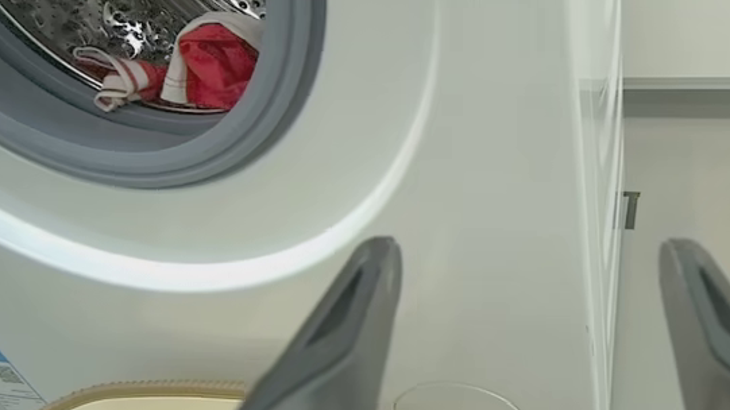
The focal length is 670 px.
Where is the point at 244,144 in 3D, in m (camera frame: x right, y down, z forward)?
(-0.066, -0.034, 0.400)

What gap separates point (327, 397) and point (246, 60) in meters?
0.419

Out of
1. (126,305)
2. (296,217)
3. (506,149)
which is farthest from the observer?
(126,305)

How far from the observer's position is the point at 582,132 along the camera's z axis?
0.317 metres

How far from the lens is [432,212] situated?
0.369m

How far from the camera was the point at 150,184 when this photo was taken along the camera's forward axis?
17.69 inches

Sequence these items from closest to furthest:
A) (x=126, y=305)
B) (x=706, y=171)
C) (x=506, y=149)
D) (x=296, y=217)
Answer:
(x=506, y=149), (x=296, y=217), (x=126, y=305), (x=706, y=171)

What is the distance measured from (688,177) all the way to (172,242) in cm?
61.8

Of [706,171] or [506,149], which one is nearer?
[506,149]

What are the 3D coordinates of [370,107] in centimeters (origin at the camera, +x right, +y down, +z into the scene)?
(0.3, -5.2, 36.0)

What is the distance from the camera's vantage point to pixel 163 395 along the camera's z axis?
0.518 meters

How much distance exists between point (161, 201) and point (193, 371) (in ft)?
0.491

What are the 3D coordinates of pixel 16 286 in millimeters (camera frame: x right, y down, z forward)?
(-245, 58, 533)

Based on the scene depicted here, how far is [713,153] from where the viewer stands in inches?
32.07

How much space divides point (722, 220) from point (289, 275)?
1.735 feet

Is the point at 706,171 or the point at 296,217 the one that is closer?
the point at 296,217

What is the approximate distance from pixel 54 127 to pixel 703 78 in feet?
2.484

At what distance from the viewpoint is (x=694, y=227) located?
710 millimetres

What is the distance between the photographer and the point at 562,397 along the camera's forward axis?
1.427 ft

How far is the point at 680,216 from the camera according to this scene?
0.733 metres

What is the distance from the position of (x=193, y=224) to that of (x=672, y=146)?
0.651m

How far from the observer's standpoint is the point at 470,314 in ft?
1.351

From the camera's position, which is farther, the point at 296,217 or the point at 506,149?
the point at 296,217
